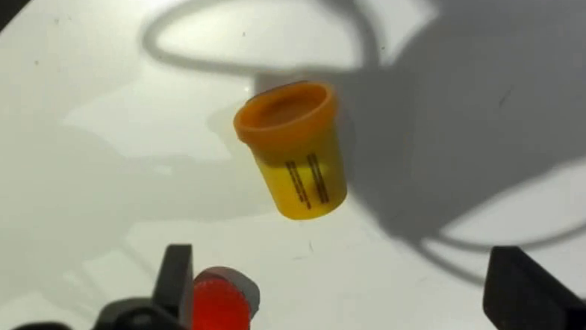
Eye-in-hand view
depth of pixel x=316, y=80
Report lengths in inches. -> About 11.2 inches from the camera.
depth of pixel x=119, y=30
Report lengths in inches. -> About 10.7 inches from the camera.
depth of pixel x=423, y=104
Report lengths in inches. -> About 11.5 inches from the camera.
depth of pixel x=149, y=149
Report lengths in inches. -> About 11.7 inches from the camera.
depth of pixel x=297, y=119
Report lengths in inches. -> About 9.7 inches from the camera.
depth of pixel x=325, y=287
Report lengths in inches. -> About 13.2 inches from the camera.
